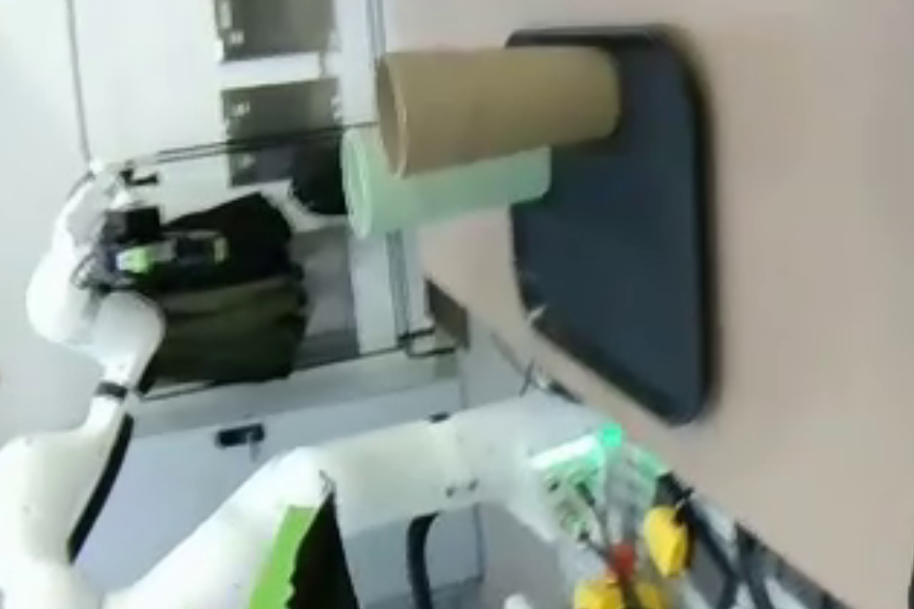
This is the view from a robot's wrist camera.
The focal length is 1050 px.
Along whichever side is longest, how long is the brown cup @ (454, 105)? 6.6 inches.
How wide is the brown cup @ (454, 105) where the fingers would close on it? 2.8 inches.
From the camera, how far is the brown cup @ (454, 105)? 25.9 inches.
